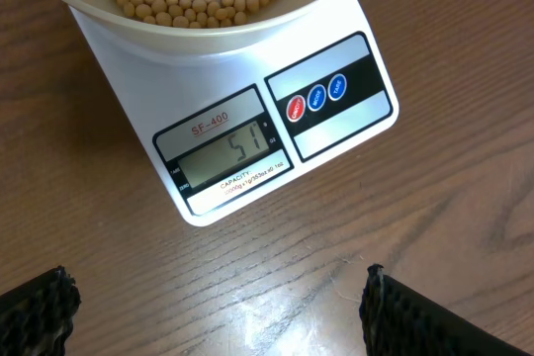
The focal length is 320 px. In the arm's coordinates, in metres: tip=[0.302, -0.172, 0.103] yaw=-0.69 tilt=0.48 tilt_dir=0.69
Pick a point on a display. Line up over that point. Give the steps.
Display: pixel (242, 144)
Where the gripper would land: (202, 234)
Gap right in the picture: about 0.022 m
Gap up in the picture: about 0.055 m
Picture right, in the arm's axes = (cos(yaw), sin(yaw)) = (cos(-0.69), sin(-0.69)) = (0.771, -0.637)
Picture up, in the arm's axes = (-sin(yaw), cos(yaw)) = (0.637, 0.771)
Move = gap right * picture right + gap up * picture up = 0.022 * (0.771, -0.637) + 0.055 * (0.637, 0.771) = (0.052, 0.028) m
Target = tip + move = (0.302, -0.172) + (0.052, 0.028) = (0.354, -0.144) m
Length of the move = sqrt(0.052^2 + 0.028^2) = 0.059 m
Lined up before the move (within 0.02 m)? 0.059 >= 0.02, so no
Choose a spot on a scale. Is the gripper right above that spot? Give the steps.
Scale: pixel (244, 115)
Where the gripper would land: (202, 234)
Gap right in the picture: about 0.023 m
Gap up in the picture: about 0.072 m
Picture right, in the arm's axes = (cos(yaw), sin(yaw)) = (cos(-0.69), sin(-0.69)) = (0.771, -0.637)
Picture up, in the arm's axes = (-sin(yaw), cos(yaw)) = (0.637, 0.771)
Move = gap right * picture right + gap up * picture up = 0.023 * (0.771, -0.637) + 0.072 * (0.637, 0.771) = (0.064, 0.041) m
Target = tip + move = (0.302, -0.172) + (0.064, 0.041) = (0.366, -0.131) m
Length of the move = sqrt(0.064^2 + 0.041^2) = 0.076 m
Lined up (within 0.02 m)? 0.076 >= 0.02, so no
